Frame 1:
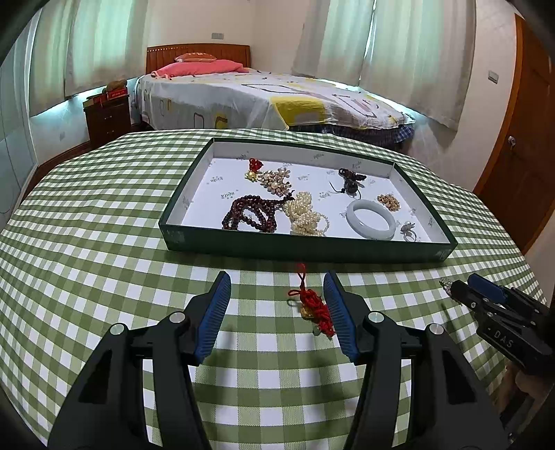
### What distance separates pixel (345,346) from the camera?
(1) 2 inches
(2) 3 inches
2

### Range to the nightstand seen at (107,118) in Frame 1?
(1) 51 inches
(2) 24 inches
1

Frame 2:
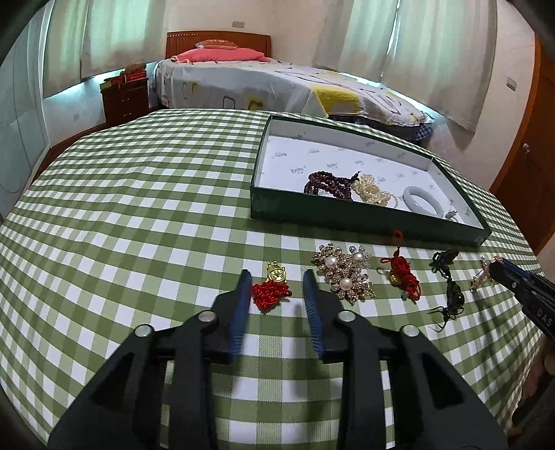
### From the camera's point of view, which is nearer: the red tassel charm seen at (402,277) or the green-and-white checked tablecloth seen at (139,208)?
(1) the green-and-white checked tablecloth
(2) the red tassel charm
2

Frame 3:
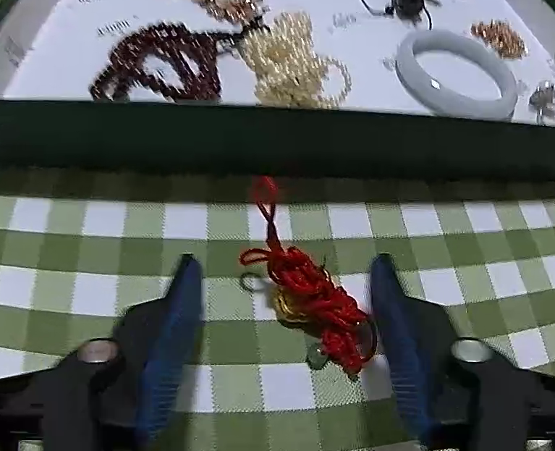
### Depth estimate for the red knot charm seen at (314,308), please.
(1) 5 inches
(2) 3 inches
1

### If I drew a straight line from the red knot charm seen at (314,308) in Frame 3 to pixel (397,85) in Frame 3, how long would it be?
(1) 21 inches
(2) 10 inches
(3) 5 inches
3

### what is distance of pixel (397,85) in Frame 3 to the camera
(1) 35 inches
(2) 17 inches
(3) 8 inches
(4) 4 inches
3

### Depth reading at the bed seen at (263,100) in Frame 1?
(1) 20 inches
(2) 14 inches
1

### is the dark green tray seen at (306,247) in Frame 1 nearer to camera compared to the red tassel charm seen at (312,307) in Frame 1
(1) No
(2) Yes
1

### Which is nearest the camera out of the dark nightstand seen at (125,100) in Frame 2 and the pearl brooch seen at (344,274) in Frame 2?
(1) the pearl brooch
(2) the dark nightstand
1

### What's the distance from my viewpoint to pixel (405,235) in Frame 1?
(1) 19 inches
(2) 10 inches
2

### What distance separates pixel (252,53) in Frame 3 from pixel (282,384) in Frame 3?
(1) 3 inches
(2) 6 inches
2

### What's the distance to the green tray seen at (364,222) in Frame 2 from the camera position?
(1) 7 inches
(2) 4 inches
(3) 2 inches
1

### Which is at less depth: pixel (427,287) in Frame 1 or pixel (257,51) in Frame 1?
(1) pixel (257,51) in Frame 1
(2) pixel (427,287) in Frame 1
2

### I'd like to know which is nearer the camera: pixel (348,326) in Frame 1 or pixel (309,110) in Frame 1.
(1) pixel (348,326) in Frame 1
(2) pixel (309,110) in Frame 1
1

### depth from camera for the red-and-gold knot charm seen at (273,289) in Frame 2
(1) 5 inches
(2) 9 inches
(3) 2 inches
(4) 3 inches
1

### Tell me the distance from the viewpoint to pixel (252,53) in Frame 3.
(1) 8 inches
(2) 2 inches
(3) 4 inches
1

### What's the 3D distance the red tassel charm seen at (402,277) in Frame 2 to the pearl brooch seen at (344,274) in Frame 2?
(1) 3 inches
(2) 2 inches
2

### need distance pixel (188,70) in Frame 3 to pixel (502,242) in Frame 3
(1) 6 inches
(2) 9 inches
1

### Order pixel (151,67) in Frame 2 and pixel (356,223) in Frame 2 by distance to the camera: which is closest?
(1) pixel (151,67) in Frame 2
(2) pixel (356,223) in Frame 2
2

